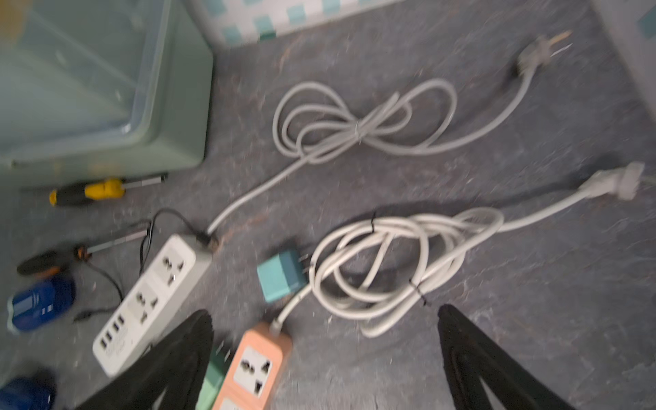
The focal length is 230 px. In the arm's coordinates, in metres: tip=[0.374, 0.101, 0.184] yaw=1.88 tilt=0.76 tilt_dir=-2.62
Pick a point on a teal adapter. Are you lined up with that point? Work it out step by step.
Teal adapter: at (282, 276)
Going straight down, the gripper lands at: (352, 292)
Gap right in the image ≈ -0.078 m
Gap up in the image ≈ 0.013 m
Image right, in the arm's axes = (cos(yaw), sin(yaw)) = (cos(1.88), sin(1.88)) = (-0.304, 0.953)
Image up, in the arm's axes = (-sin(yaw), cos(yaw)) = (-0.953, -0.304)
Move = gap right × image right + gap up × image up = -0.078 × (-0.304, 0.953) + 0.013 × (-0.953, -0.304) = (0.011, -0.078) m
New position = tip + move = (0.374, 0.101) + (0.011, -0.078) = (0.385, 0.023) m
Length of the move = √(0.011² + (-0.078)²) = 0.079 m
Lined up (within 0.02 m)? 0.079 ≥ 0.02, so no
